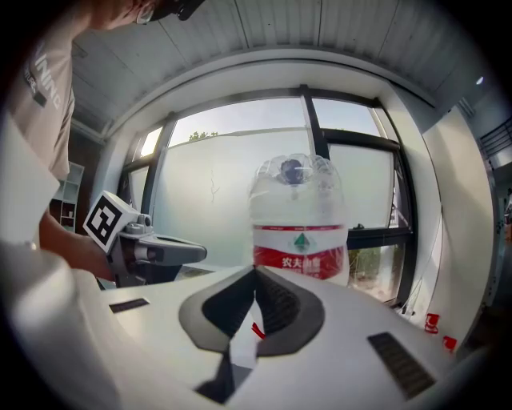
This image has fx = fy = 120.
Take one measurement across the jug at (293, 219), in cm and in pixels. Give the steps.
Actual span ≈ 20.0 cm
Edge pixels: (250, 220), (346, 218)
Span in pixels = √((346 − 250)² + (220 − 218)²) = 96 px
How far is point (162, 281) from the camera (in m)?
0.16
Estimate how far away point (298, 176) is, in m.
0.22
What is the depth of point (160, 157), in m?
1.15
